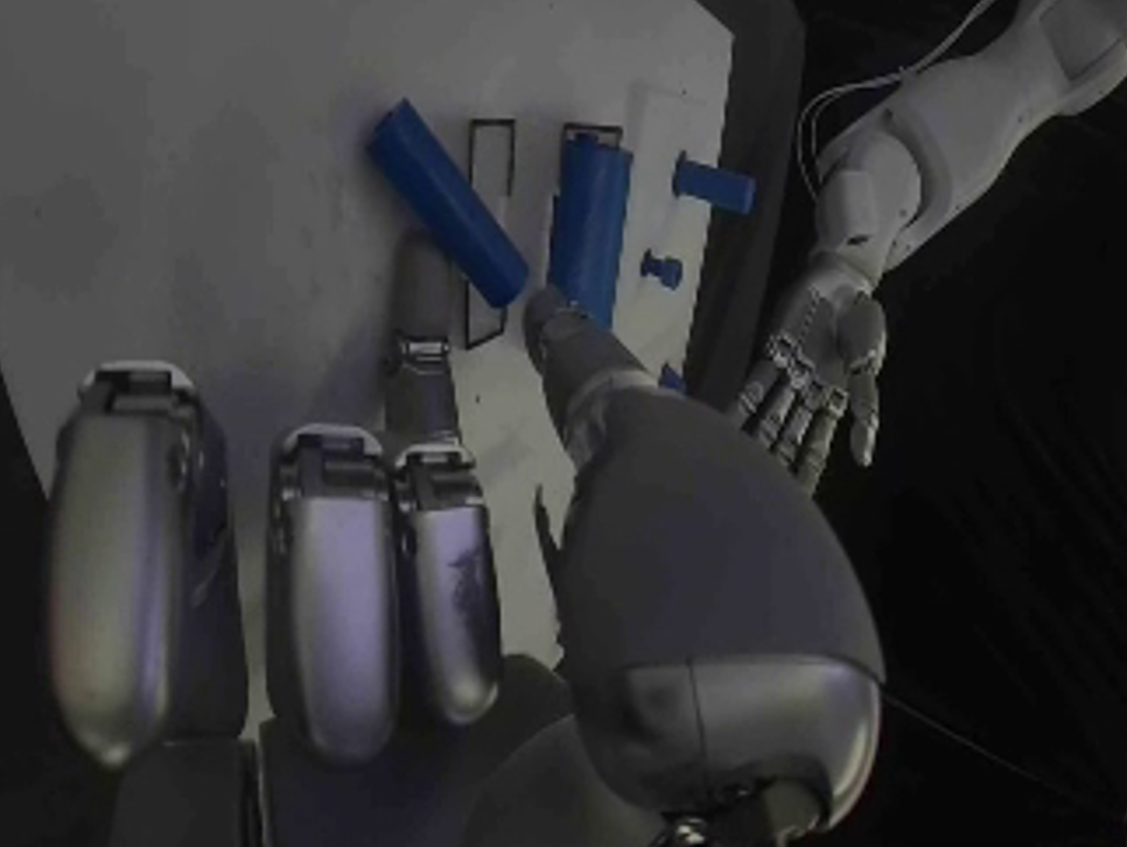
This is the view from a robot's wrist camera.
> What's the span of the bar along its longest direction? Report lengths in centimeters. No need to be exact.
~6 cm
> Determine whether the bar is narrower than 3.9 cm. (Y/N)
Y
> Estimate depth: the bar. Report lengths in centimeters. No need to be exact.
~12 cm
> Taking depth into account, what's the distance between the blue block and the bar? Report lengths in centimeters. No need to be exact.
~6 cm
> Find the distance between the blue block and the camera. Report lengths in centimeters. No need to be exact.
~16 cm
